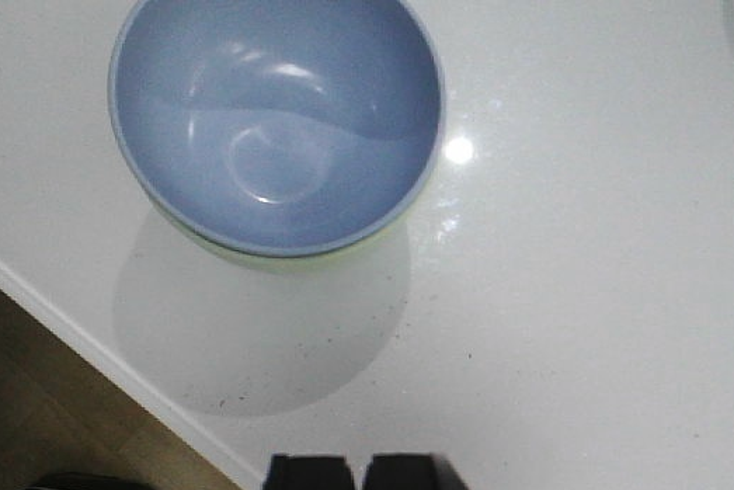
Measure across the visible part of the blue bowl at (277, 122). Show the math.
True size ≈ 13.0 cm
Opposite edges: (114, 128), (439, 128)
Apparent size = 439 − 114 = 325 px
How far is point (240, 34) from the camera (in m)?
0.316
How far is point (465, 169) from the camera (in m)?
0.352
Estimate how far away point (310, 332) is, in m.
0.325
